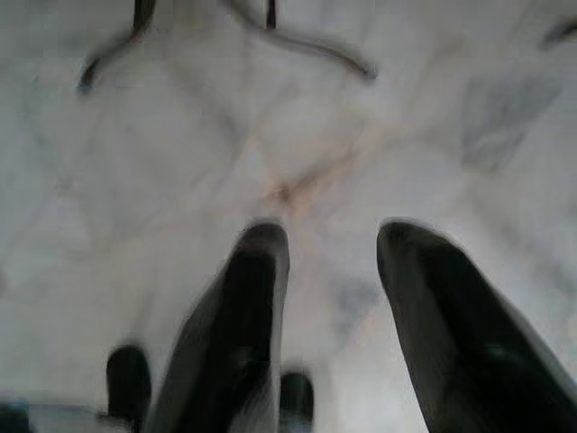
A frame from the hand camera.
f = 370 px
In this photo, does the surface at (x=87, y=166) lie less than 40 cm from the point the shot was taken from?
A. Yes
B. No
B
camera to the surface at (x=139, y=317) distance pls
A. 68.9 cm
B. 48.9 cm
A
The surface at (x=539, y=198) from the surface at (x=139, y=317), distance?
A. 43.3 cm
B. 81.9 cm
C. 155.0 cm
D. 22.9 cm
B
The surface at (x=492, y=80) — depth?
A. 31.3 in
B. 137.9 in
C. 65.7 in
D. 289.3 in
A
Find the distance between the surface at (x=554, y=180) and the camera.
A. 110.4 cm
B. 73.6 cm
B
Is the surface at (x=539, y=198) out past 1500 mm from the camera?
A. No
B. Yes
A
